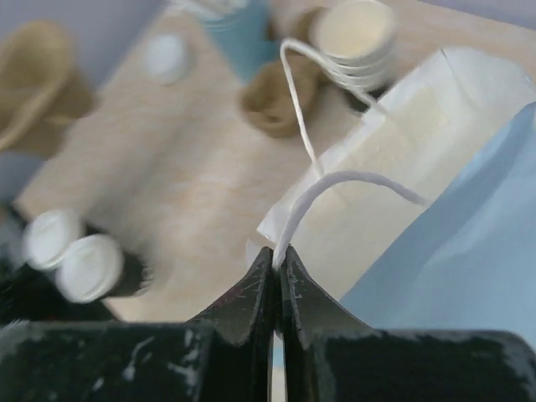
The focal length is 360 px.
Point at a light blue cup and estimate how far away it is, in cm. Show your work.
Location: (238, 31)
Edge pixels: (222, 52), (269, 19)
Apparent size = sqrt((269 - 222)^2 + (52 - 19)^2) = 57 px
Actual size ≈ 9.0 cm
Distance = focal length * actual size / apparent size = 360 * 9.0 / 57 = 56.8 cm
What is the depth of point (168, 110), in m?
0.696
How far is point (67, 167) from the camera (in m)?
0.737
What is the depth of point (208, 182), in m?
0.612
